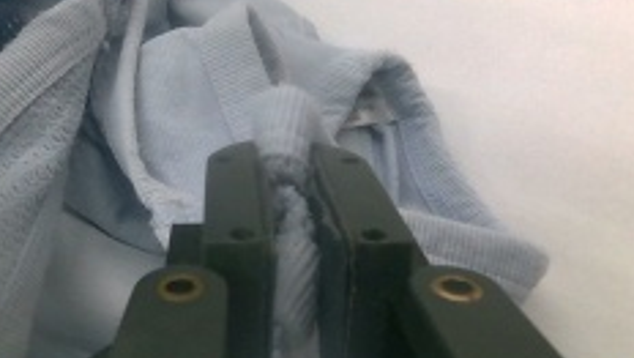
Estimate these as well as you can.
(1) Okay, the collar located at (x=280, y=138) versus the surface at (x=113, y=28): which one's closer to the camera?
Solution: The collar located at (x=280, y=138).
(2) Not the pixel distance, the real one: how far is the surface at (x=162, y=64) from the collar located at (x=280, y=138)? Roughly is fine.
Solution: 5 cm.
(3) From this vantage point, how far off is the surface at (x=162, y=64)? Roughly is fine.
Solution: 15 cm.
